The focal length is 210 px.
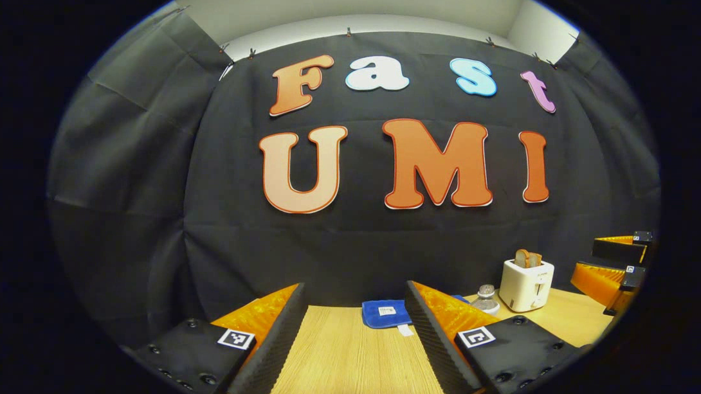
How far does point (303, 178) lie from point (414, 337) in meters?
0.586

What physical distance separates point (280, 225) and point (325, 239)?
14.9cm

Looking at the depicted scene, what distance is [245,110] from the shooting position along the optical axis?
0.646m

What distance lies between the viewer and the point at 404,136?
0.546 metres

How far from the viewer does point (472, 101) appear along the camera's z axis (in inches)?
20.74

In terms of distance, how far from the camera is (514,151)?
48.8 centimetres

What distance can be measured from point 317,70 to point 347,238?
26.97 inches

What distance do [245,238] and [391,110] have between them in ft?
2.145

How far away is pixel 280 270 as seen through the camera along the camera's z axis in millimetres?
596

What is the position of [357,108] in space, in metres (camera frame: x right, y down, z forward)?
(0.021, -0.314, 0.592)

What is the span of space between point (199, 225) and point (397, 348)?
0.718 meters

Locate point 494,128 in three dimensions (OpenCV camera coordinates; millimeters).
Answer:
(461, -252, 510)

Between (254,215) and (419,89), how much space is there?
71.3 cm

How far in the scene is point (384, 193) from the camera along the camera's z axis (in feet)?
1.831

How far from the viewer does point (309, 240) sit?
58.8 centimetres

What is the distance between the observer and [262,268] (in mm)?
600

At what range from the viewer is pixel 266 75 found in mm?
647

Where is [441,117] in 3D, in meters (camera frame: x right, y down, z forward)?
(0.275, -0.275, 0.538)
